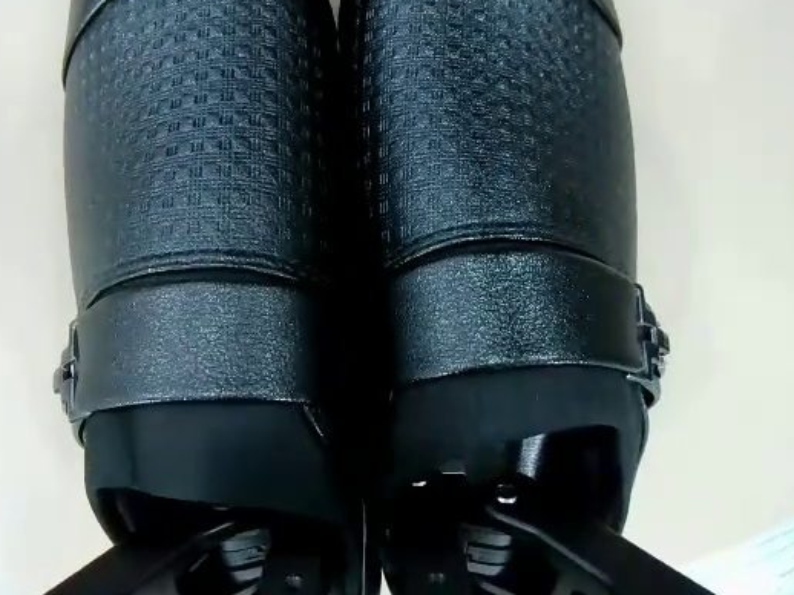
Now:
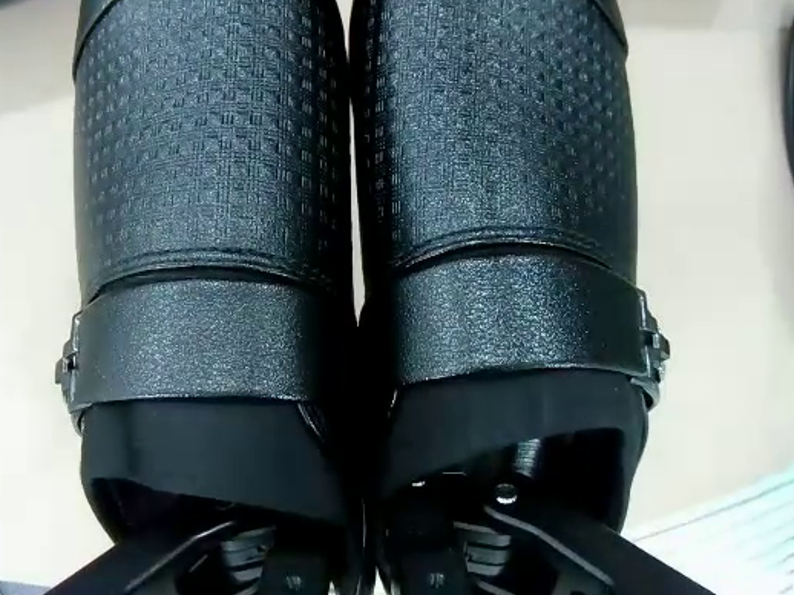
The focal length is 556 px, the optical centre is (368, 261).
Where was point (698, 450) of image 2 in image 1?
[766, 484]
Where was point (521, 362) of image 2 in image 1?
moved
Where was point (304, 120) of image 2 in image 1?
moved
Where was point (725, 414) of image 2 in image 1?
out of view
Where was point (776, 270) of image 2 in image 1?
out of view
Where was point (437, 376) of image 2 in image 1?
moved
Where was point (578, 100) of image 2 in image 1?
moved
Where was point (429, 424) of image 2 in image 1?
on the gripper
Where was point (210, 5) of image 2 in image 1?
moved
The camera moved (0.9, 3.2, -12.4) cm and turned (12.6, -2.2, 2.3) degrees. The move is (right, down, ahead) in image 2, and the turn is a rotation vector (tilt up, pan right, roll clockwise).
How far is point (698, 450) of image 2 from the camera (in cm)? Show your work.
Same point in image 1: (766, 484)
Lens distortion: too large to triangulate
Depth ≈ 31.6 cm
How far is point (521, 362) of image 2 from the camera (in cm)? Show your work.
Same point in image 1: it moved, so can't triangulate
Depth ≈ 9.9 cm
